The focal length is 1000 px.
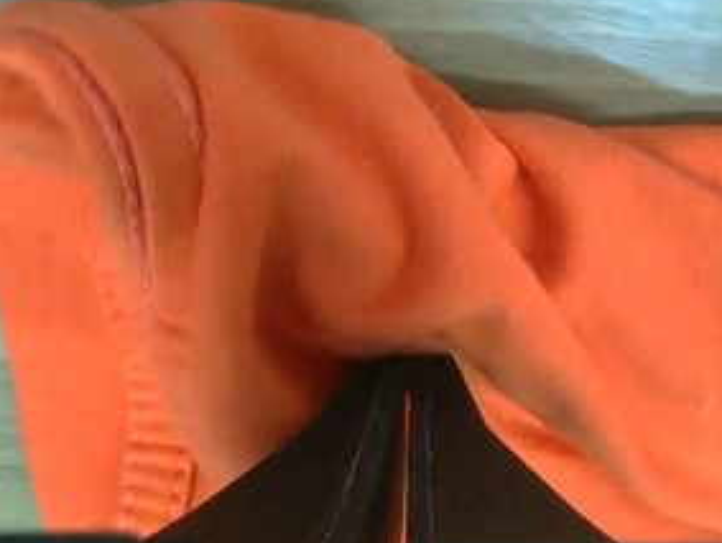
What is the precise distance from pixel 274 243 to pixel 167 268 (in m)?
0.014

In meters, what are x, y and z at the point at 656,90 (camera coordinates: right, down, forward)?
(0.039, -0.024, 0.128)

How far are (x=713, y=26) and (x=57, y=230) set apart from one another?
0.296 ft

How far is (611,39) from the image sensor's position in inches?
4.85

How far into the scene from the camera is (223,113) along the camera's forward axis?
0.121 metres

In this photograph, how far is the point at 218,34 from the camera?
0.119 m

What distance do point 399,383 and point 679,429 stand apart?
0.056m

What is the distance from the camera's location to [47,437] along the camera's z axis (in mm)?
156

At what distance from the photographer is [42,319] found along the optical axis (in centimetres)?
14.7

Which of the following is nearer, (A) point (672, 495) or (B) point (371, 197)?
(B) point (371, 197)

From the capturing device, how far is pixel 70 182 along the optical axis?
0.132m

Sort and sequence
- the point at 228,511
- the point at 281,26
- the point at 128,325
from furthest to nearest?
1. the point at 128,325
2. the point at 281,26
3. the point at 228,511

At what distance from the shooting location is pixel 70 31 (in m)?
0.116

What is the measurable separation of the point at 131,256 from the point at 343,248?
2.7 cm

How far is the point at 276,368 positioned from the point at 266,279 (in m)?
0.013

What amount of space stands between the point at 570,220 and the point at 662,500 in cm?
5.7

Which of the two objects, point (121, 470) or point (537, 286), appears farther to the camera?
point (121, 470)

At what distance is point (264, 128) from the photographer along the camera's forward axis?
12.2cm

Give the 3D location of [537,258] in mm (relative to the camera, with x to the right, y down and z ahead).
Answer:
(25, -2, 138)

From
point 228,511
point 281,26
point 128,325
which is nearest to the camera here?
point 228,511

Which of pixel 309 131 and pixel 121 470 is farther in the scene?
pixel 121 470

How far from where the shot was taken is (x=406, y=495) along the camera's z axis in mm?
95

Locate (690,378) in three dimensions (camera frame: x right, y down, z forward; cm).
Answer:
(5.0, 1.6, 14.8)
